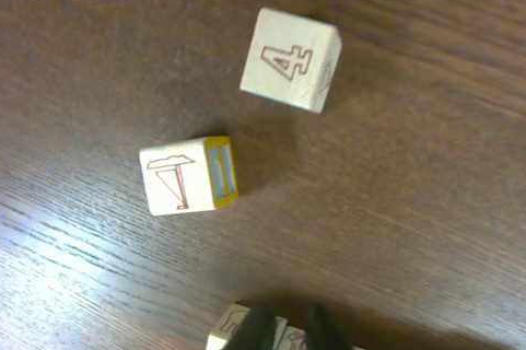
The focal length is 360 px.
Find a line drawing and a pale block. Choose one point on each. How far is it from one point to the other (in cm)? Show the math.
Line drawing: pixel (280, 58), depth ≈ 13.0 cm
Pale block: pixel (296, 42), depth ≈ 12.8 cm
Difference in the image plane ≈ 0.8 cm
Depth difference = 13.0 - 12.8 = 0.2 cm
Total distance = √(difference in the image plane² + depth difference²) = √(0.8² + 0.2²) = 0.8 cm
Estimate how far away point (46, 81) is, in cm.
18.9
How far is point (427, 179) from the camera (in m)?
0.15
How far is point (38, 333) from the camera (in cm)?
22.1
